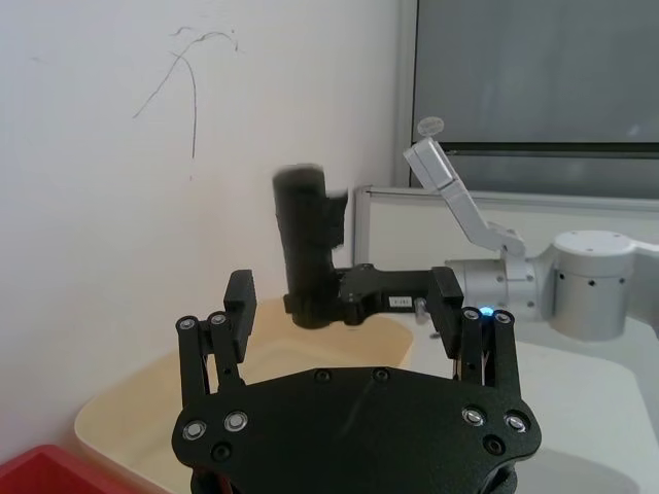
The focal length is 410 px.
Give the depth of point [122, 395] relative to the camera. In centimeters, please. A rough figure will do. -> 43 centimeters
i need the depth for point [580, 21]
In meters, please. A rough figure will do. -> 0.89 meters
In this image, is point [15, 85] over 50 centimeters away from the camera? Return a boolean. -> False
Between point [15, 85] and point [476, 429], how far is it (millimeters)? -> 380 millimeters
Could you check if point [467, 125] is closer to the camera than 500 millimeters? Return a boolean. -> False
